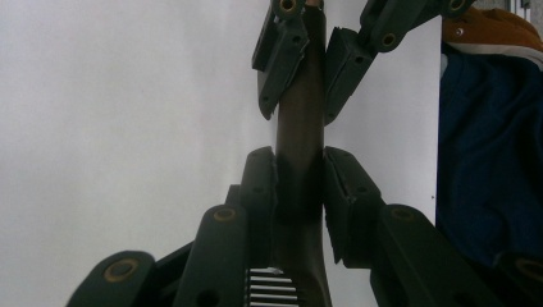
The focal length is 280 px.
The segment joining the surface at <360, 78> and the surface at <170, 117> has a length of 4.0 inches.
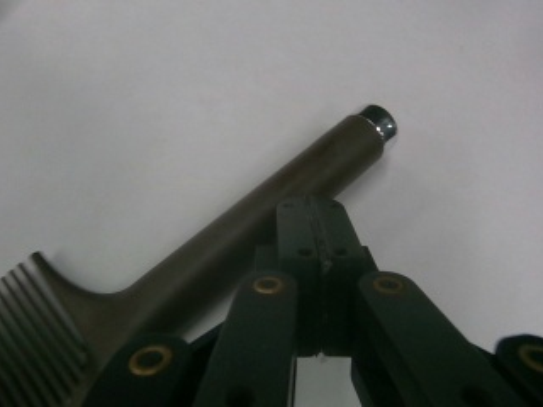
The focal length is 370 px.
The segment joining the surface at <72, 211> and the surface at <33, 119> has a length of 1.5 inches.
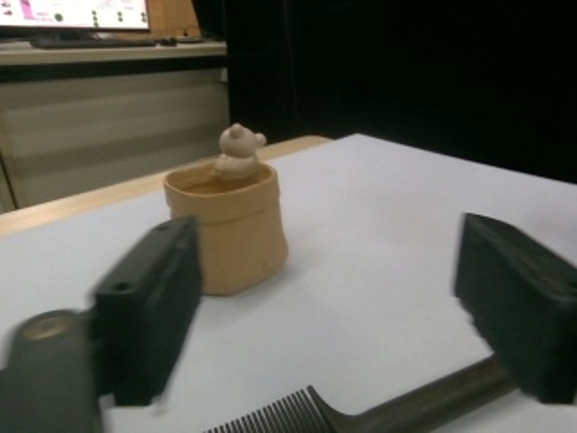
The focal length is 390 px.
The segment joining the surface at <67, 248> and the surface at <440, 372> has a length of 11.6 inches.
